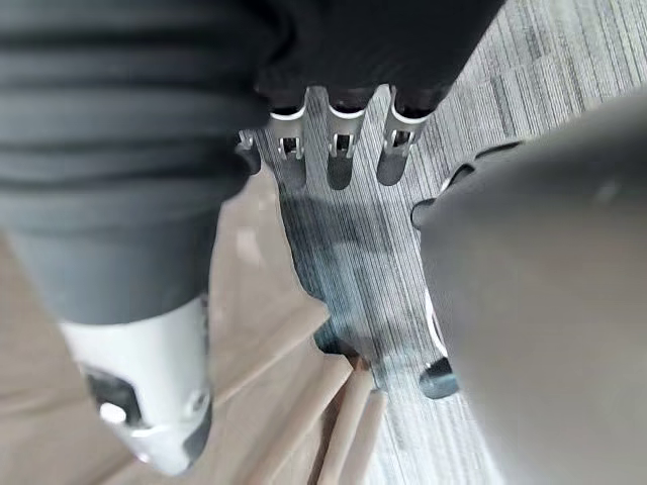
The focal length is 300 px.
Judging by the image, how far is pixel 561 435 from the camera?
100 millimetres

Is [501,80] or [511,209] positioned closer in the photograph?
[511,209]

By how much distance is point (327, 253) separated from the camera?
2.150ft

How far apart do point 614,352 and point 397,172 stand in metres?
0.11

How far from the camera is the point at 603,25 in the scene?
0.49 m

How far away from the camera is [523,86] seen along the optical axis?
0.53m

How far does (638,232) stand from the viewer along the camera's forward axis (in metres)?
0.09

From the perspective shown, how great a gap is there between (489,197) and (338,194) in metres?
0.51

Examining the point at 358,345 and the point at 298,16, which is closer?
the point at 298,16

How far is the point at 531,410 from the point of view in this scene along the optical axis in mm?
110

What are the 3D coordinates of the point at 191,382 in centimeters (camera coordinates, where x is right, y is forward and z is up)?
(-2.5, 6.3, -2.6)

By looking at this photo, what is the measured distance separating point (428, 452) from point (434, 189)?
59.0 cm

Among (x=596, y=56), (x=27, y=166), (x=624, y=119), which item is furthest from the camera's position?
(x=596, y=56)

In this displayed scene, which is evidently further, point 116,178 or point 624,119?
point 624,119

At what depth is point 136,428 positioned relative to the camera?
0.06m

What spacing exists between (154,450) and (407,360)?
0.67 meters

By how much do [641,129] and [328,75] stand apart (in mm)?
106

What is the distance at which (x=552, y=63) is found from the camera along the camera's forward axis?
0.52 metres

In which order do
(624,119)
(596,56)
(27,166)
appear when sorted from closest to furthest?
(27,166) < (624,119) < (596,56)

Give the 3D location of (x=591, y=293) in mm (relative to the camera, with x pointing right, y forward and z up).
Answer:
(87, 95, -12)

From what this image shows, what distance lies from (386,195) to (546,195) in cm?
51.0

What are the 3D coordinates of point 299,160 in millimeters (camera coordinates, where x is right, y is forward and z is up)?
(-8, 151, 47)

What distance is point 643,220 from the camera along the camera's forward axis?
0.293 feet
